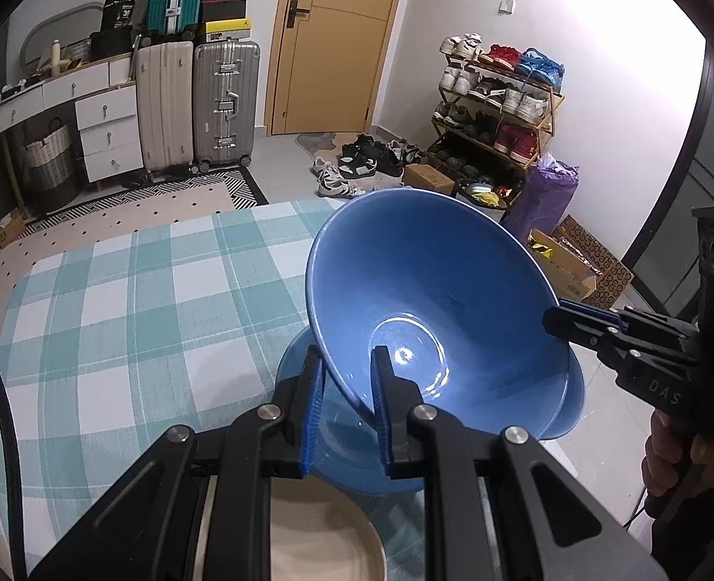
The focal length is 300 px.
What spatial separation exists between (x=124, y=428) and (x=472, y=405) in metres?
0.395

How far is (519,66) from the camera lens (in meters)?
1.136

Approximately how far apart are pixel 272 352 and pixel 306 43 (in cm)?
265.9

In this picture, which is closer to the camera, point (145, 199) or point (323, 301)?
point (323, 301)

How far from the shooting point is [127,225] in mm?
1270

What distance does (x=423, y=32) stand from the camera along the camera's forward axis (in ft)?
6.348

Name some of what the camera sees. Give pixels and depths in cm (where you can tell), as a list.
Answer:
- beige plate [323, 547]
- large blue bowl [435, 301]: 22.1 cm
- checked tablecloth [127, 321]: 36.8 cm
- shoe rack [498, 110]: 138.4 cm

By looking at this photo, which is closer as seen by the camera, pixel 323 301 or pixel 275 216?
pixel 323 301

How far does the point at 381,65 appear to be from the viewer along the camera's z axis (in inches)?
92.87

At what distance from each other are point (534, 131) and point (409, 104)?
147.8 centimetres

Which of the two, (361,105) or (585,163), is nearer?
(585,163)

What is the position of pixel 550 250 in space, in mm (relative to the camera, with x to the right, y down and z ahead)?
(941, -180, 1225)

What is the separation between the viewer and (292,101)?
7.396ft

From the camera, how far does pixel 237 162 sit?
182.4cm

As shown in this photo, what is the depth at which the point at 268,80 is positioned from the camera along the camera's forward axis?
1998 mm

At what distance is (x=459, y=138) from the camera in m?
1.873

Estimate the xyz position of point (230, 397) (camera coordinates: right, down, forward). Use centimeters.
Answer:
(-16.1, 14.0, 34.5)

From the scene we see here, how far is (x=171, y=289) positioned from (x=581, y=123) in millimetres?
2165
